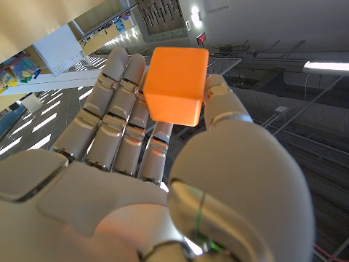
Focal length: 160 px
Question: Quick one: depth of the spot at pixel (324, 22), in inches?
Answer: about 135 in

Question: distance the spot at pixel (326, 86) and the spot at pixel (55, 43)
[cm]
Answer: about 595 cm

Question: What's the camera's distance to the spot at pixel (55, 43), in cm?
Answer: about 348 cm

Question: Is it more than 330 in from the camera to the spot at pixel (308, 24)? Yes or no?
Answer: no

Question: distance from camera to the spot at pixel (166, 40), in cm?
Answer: about 674 cm

